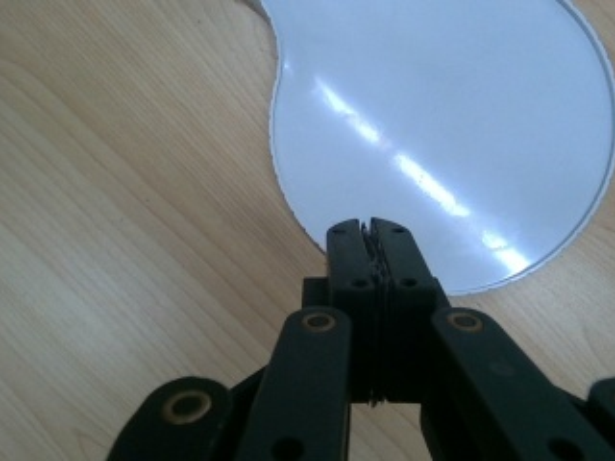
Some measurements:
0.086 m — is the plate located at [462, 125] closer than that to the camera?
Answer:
no
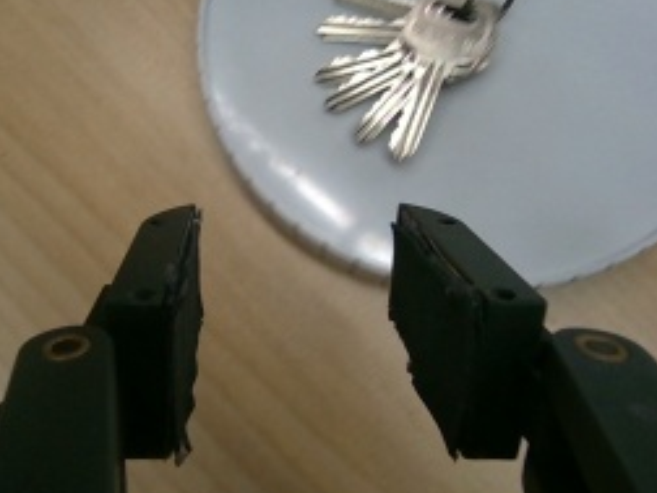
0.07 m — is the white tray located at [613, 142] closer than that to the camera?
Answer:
no
